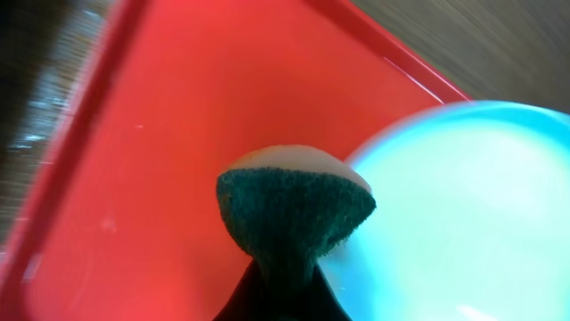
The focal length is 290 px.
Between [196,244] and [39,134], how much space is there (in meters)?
0.113

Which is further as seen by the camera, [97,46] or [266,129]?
[266,129]

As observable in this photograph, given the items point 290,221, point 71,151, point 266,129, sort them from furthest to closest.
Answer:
1. point 266,129
2. point 71,151
3. point 290,221

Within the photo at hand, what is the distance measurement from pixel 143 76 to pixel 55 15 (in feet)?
0.174

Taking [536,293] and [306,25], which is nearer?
[536,293]

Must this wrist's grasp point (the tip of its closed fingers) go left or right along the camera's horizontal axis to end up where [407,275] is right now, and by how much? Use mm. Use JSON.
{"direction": "right", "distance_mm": 74}

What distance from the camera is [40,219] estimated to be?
0.523 feet

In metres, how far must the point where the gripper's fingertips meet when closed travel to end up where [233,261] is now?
0.130

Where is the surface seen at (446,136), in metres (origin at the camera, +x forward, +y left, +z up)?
(0.160, -0.090, 0.014)

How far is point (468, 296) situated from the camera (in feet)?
0.573

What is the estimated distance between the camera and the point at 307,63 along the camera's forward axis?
0.754ft

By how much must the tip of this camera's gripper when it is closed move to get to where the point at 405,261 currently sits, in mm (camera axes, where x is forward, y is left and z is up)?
(75, -72, -26)

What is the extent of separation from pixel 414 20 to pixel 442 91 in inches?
2.94

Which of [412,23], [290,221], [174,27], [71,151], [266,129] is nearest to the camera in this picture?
[290,221]

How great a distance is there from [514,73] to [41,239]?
19.43 inches

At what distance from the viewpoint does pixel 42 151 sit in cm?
16.2

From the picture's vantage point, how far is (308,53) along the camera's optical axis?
0.230m

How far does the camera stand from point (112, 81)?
17.3cm

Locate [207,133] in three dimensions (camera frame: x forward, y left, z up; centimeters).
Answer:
(20.0, 5.4, 1.9)

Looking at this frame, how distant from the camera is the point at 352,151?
10.01 inches

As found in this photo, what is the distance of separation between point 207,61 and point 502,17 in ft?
1.177

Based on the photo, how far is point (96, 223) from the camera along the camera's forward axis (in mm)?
174

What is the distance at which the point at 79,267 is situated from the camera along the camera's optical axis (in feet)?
0.563

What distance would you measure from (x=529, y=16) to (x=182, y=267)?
0.489 m

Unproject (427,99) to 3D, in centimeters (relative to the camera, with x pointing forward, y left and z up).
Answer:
(29.1, -14.3, 6.2)

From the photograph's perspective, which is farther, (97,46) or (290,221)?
(97,46)

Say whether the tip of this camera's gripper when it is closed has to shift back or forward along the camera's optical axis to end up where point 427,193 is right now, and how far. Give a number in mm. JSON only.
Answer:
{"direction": "forward", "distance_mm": 70}
